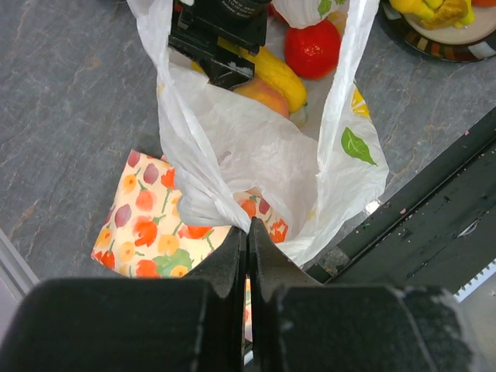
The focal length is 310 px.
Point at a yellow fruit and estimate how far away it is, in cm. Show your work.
Location: (271, 69)
Edges: (266, 82), (286, 64)
Span in the image = sqrt((286 - 266)**2 + (82 - 64)**2) = 27 px
Physical span ~ 3.8 cm
Distance from the camera = focal length * physical span / span in the image = 310 * 3.8 / 27 = 43.6 cm
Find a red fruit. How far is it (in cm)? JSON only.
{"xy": [311, 46], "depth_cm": 39.4}
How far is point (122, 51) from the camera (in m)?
0.455
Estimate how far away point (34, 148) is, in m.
0.448
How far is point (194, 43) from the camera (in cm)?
29.6
